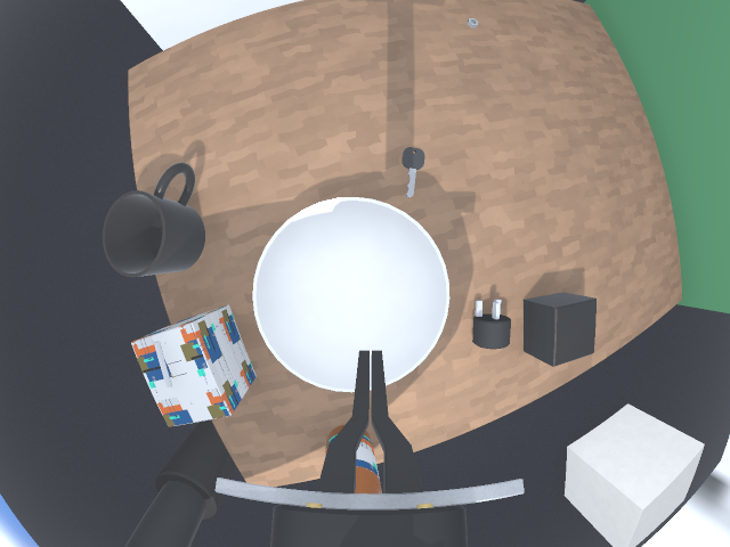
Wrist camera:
Say how much deeper the point at (x=639, y=217) sits than the block at (x=559, y=327). Reply in plain English. Behind the block at (x=559, y=327), at a greater camera distance, sits the point at (x=639, y=217), by 72 mm.
Say how much deeper the bowl at (x=350, y=292) sits than the box at (x=197, y=367). Reply in plain English. Behind the box at (x=197, y=367), at a greater camera distance, sits the bowl at (x=350, y=292), by 91 mm.
Based on this photo, what's the distance between the charger at (x=491, y=327) and the nut at (x=472, y=23)? Reply in plain English. Between the charger at (x=491, y=327) and the nut at (x=472, y=23), the distance is 367 mm.
how far between the block at (x=559, y=327) and the key at (x=412, y=165)
Reply in plain English. Between the block at (x=559, y=327) and the key at (x=412, y=165), the distance is 217 mm.
Tell me the distance between the camera and the charger at (x=491, y=327). Reply in plain English. In this image, the depth of the charger at (x=491, y=327) is roughly 278 mm.
Is it more than 170 mm from the camera to the key at (x=412, y=165)? Yes.
